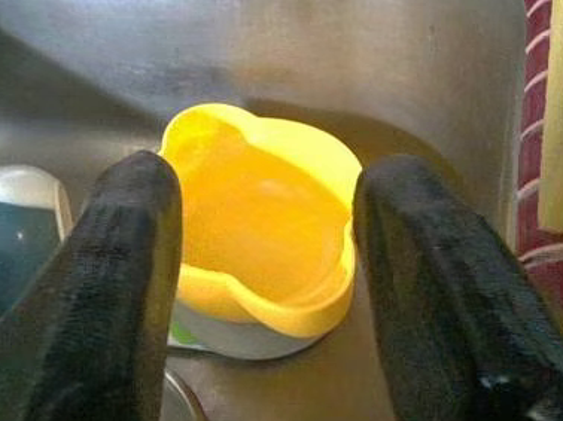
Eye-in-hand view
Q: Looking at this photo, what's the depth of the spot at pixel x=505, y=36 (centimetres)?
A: roughly 20.1 centimetres
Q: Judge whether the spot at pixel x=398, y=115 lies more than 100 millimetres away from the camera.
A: yes
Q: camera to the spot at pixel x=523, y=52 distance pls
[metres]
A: roughly 0.181 metres
